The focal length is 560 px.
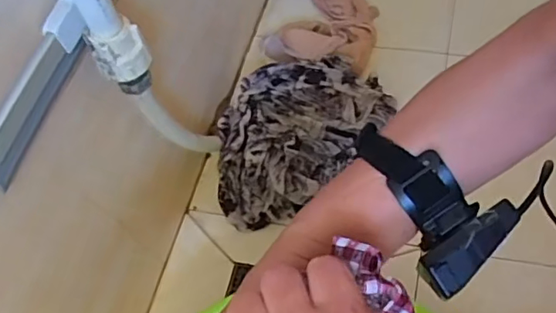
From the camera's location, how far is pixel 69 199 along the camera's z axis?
21.05 inches

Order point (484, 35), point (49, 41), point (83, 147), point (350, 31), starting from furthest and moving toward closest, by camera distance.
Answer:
1. point (484, 35)
2. point (350, 31)
3. point (83, 147)
4. point (49, 41)

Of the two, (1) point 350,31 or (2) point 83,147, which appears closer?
(2) point 83,147

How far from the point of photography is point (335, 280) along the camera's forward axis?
284mm

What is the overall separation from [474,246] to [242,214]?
389 mm

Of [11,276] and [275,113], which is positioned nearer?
[11,276]

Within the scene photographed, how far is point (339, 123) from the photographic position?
28.30 inches

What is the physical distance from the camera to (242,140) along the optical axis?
2.327 feet

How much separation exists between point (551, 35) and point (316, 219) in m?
0.17

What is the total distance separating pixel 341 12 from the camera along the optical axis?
0.83 meters

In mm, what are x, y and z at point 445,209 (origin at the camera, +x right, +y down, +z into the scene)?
(104, 33, 342)

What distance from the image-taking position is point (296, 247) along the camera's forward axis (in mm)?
339

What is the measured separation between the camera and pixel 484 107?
31.5cm

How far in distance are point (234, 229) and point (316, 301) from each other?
44.4 cm

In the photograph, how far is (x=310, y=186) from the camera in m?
0.65

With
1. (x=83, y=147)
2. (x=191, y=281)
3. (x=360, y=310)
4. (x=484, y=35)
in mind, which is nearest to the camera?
(x=360, y=310)

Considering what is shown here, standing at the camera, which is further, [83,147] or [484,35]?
[484,35]

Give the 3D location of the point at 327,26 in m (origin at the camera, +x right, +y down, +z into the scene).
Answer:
(0.074, -0.191, 0.817)

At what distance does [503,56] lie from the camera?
1.051ft

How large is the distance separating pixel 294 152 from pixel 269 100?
103 mm

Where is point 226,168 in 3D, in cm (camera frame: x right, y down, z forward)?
(-6.2, 1.5, 69.9)

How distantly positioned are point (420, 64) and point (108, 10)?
47.9cm

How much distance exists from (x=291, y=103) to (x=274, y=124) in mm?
35
